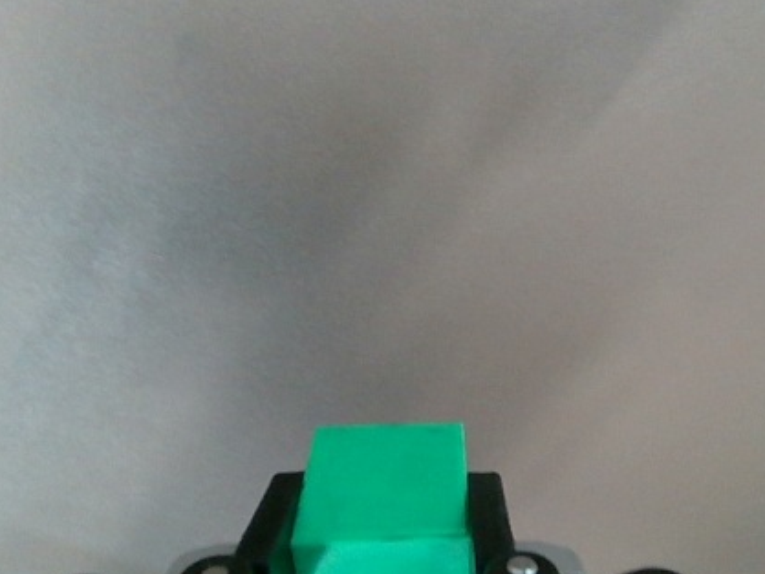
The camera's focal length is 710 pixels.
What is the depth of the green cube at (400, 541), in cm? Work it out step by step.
Physical span ≈ 3.4 cm
Edges: (291, 544), (470, 540)
Span in pixels = sqrt((470 - 291)^2 + (544 - 540)^2) = 179 px
Depth = focal length * physical span / span in pixels = 710 * 3.4 / 179 = 13.5 cm
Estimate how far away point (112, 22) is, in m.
0.217
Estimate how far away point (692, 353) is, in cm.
30.8
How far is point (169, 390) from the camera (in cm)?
28.9
